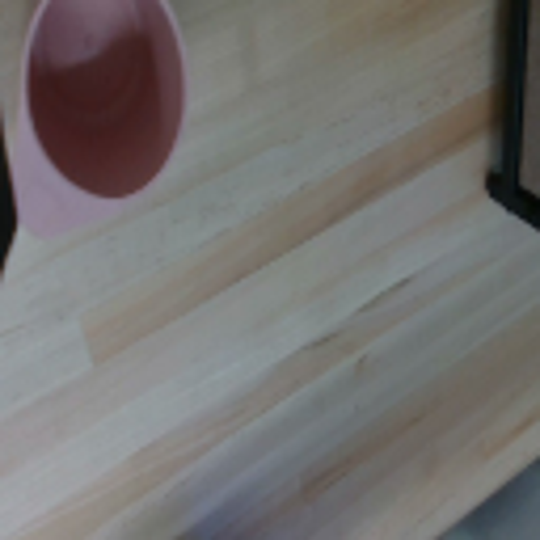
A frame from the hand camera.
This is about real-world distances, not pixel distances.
- How far is the spot at pixel column 297, row 343 from the spot at pixel column 196, row 423?
- 4.3 in
- Point to a wooden table. It may not be in the frame, in which case answer 'N/A'.
- column 297, row 318
- Q: distance between the spot at pixel column 386, row 267 and the pink cup at pixel column 103, row 94? It may not be in the frame, in which case answer 'N/A'.
- 11.3 in
